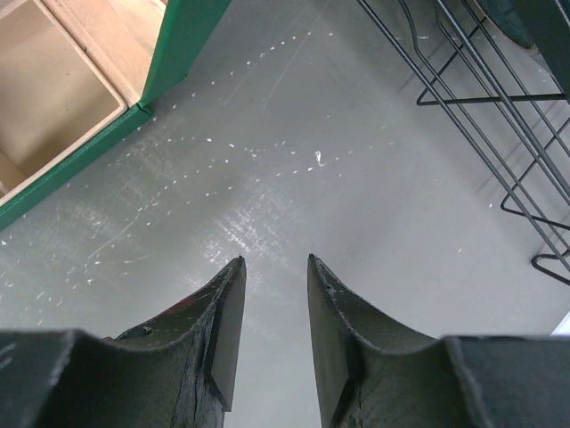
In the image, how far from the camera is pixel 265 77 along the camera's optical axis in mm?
242

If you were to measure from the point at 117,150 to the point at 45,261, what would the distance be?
8.9 cm

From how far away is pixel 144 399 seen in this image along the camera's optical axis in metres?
0.047

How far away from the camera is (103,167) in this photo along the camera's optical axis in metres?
0.229

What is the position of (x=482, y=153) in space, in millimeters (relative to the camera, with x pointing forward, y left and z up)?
(296, -169, 54)

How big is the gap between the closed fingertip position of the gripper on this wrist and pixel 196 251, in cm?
12.4

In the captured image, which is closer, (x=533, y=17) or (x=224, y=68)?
(x=533, y=17)

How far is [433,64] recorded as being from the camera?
266mm

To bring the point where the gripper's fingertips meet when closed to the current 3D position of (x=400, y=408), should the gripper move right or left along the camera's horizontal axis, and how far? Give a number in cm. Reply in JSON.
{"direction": "right", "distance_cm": 1.9}

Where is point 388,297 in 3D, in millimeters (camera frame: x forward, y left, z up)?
(306, -91, -71)

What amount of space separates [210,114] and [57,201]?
116 millimetres

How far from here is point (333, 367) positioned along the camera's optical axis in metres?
0.079

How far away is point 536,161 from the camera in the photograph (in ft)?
1.013

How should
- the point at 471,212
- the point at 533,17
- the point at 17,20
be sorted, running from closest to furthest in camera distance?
the point at 533,17
the point at 17,20
the point at 471,212

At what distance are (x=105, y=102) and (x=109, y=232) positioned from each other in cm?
8.5

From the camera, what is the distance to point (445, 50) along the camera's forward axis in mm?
266

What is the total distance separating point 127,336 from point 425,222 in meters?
0.276

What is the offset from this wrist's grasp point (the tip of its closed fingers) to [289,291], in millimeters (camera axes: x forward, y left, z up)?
(132, -7, -39)

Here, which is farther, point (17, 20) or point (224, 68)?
point (224, 68)

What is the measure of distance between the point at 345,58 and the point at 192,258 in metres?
0.183

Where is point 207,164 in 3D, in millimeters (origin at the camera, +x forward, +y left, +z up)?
(245, 54, 37)

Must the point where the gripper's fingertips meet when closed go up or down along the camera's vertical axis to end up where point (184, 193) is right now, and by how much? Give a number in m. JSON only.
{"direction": "up", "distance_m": 0.036}

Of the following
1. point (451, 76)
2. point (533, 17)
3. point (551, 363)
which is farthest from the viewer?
point (451, 76)

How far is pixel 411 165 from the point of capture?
11.18 inches

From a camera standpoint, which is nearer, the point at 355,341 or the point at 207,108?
the point at 355,341

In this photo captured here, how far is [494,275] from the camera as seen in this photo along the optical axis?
330mm

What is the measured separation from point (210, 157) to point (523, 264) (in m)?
0.311
